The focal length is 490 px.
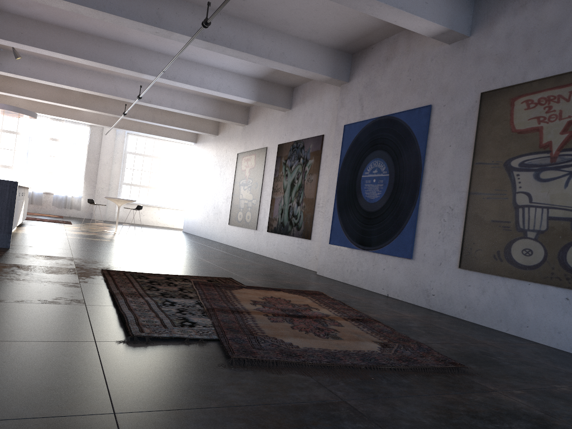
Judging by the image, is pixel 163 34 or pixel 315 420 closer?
pixel 315 420

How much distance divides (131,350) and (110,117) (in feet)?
54.5

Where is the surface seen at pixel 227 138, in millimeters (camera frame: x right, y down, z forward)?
(-2534, -2755, 15653)

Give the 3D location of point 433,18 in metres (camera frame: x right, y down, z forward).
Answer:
(1.51, -2.48, 5.93)

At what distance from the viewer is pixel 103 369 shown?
8.33 ft

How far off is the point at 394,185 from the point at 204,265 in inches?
132

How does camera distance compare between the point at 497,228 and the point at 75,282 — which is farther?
the point at 497,228

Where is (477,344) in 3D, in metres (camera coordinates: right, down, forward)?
(1.53, 1.06, 4.42)

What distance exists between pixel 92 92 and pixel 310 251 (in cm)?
707

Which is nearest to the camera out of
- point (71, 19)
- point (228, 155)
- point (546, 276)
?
point (546, 276)

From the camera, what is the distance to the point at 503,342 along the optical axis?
4653 mm

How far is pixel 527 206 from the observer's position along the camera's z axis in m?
5.16

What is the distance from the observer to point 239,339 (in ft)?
11.0

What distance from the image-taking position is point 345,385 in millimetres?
2780

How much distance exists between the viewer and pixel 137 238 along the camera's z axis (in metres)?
12.3

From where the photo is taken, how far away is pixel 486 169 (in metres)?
5.70

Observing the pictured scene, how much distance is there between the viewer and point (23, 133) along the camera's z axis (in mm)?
18862

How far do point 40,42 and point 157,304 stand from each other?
7.23 metres

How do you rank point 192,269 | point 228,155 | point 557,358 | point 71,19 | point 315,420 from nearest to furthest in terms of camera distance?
point 315,420 → point 557,358 → point 192,269 → point 71,19 → point 228,155

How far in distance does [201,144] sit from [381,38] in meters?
11.7

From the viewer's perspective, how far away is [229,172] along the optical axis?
1504 centimetres

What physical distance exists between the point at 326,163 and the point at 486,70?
13.7 ft

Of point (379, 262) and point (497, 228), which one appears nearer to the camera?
point (497, 228)
